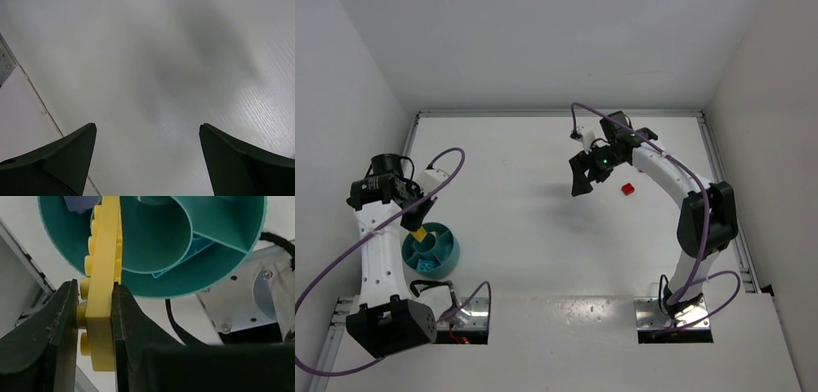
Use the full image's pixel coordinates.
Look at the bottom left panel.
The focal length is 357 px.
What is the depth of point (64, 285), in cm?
14.0
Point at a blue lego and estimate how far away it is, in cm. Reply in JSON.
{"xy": [76, 200], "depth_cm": 27.6}
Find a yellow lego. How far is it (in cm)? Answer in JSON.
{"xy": [105, 255], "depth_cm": 15.6}
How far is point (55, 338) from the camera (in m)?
0.087
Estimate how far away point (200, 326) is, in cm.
39.7
